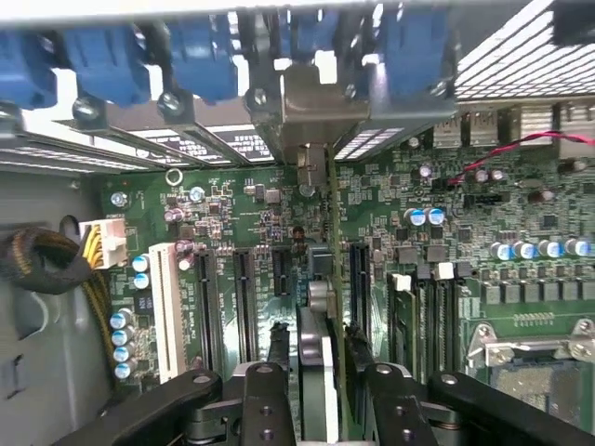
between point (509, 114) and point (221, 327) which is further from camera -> point (221, 327)
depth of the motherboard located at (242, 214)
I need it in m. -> 0.195 m
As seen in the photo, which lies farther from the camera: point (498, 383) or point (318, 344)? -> point (498, 383)
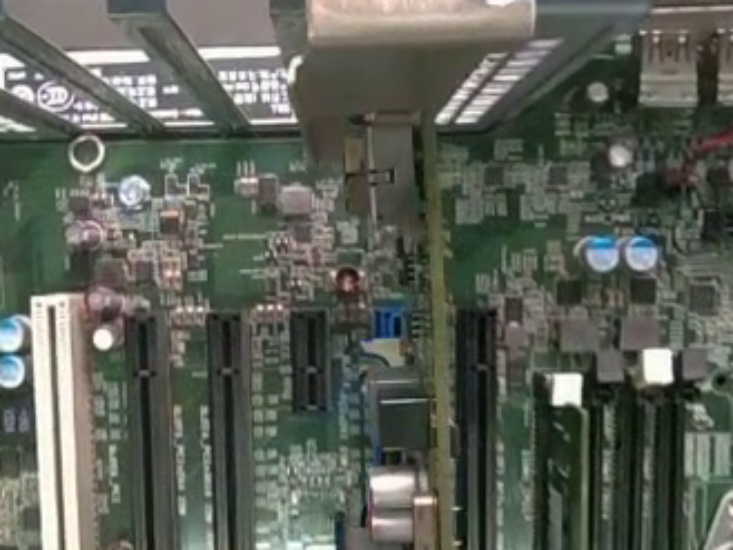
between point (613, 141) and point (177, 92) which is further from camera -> point (613, 141)
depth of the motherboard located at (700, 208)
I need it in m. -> 0.222 m
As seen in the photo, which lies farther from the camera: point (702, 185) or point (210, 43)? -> point (702, 185)
